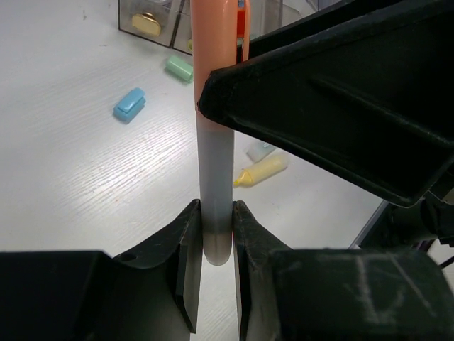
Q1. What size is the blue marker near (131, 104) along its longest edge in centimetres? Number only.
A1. 4.8

